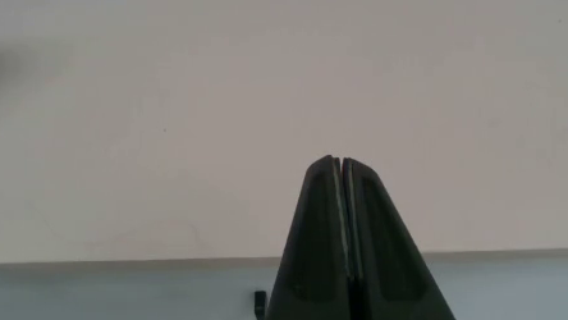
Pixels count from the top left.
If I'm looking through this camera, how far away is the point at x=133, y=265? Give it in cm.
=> 36.8 cm
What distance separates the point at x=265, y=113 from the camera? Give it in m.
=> 0.478 m
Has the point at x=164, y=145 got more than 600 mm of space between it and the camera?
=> no
